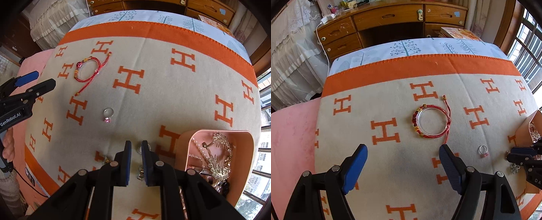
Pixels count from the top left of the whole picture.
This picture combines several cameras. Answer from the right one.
Of the pair the orange-and-cream blanket at 384,94 and pixel 316,50, the one farther out is pixel 316,50.
The distance from the camera to pixel 432,80 comes out to 9 inches.
Pixel 458,63 is at a depth of 10 inches.
